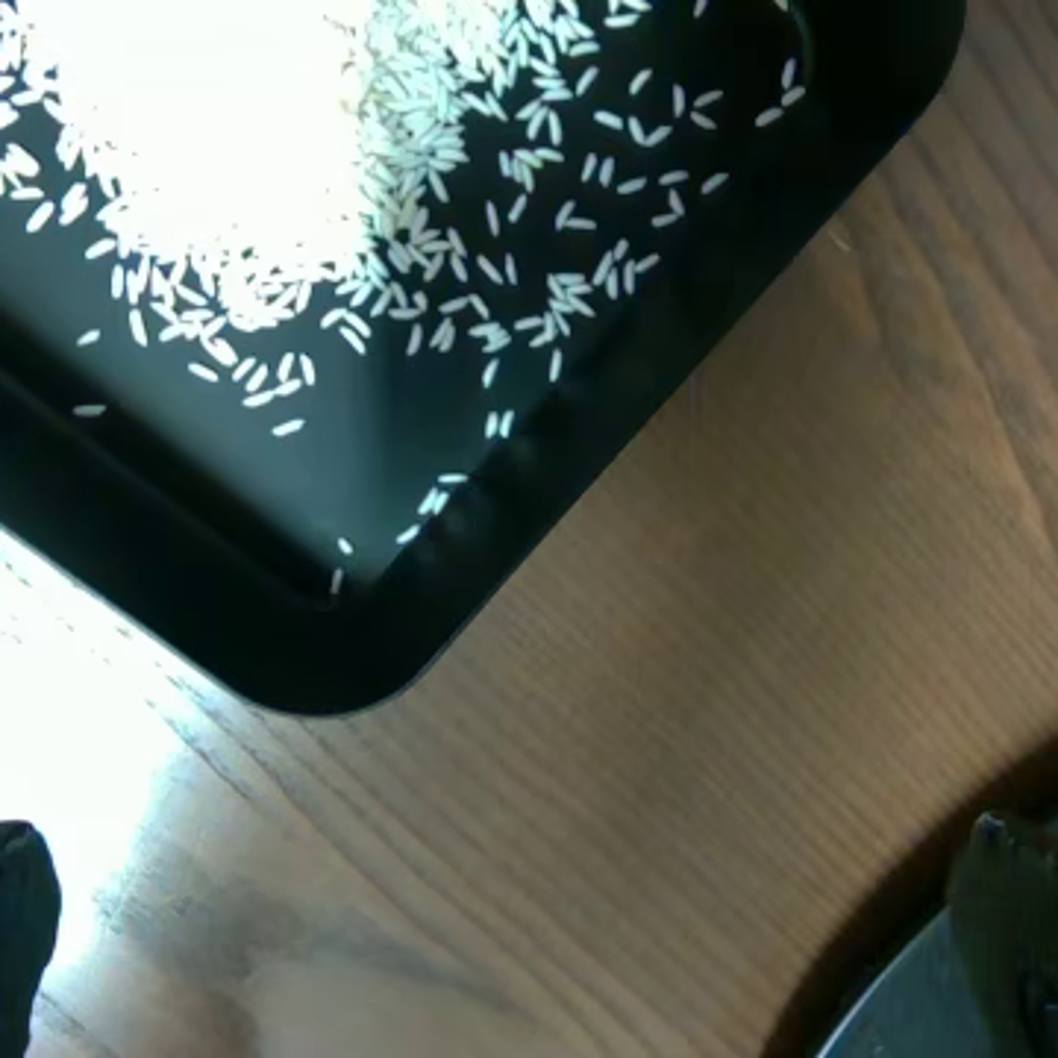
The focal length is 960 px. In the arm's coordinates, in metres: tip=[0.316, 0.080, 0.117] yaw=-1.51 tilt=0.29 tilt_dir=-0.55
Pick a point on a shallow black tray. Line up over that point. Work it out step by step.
Shallow black tray: at (151, 501)
Where the gripper would land: (415, 580)
Gap right in the image ≈ -0.054 m
Gap up in the image ≈ 0.014 m
Image right, in the arm's axes = (cos(yaw), sin(yaw)) = (cos(-1.51), sin(-1.51)) = (0.061, -0.998)
Image up, in the arm's axes = (-sin(yaw), cos(yaw)) = (0.998, 0.061)
Move = gap right × image right + gap up × image up = -0.054 × (0.061, -0.998) + 0.014 × (0.998, 0.061) = (0.011, 0.055) m
New position = tip + move = (0.316, 0.080) + (0.011, 0.055) = (0.327, 0.135) m
Length of the move = √(0.011² + 0.055²) = 0.056 m
Lined up before the move (within 0.02 m)? 0.056 ≥ 0.02, so no
